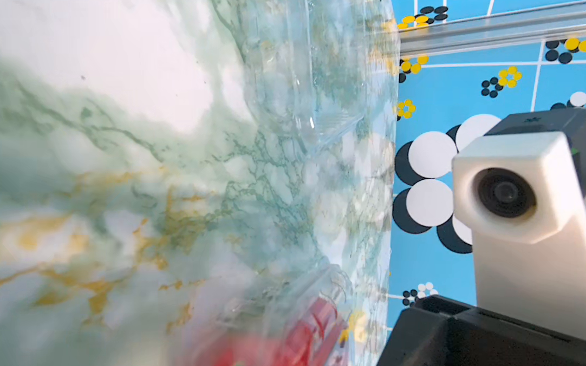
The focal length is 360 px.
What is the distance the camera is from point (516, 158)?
12.9 centimetres

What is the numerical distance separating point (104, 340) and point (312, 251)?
6.62 inches

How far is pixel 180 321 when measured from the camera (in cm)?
11.7

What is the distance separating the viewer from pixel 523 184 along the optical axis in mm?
133

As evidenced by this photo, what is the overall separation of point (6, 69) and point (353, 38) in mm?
303

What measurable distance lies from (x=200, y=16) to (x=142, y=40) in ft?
0.101

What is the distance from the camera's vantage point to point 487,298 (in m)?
0.168

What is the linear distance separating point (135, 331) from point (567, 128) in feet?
0.508

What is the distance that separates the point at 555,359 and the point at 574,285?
1.01 inches

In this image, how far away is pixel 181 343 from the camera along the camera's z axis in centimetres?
11.8

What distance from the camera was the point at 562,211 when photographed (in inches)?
4.99

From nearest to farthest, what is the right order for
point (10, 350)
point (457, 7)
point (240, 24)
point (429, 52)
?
point (10, 350) < point (240, 24) < point (457, 7) < point (429, 52)

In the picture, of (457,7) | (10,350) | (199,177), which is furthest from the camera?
(457,7)

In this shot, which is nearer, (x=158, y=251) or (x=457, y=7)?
(x=158, y=251)

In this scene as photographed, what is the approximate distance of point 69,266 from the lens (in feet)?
0.260

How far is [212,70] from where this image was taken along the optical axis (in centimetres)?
13.1

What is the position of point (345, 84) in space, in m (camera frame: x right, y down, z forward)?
(0.041, -0.075, 0.309)

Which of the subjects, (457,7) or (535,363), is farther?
(457,7)

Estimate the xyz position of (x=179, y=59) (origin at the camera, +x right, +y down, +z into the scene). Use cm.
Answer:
(-3.6, -3.6, 11.3)

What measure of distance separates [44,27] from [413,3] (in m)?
0.633

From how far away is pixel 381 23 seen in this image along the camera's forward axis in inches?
17.88

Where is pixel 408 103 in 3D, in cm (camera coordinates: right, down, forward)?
(21.0, -13.6, 70.8)

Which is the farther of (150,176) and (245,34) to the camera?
(245,34)
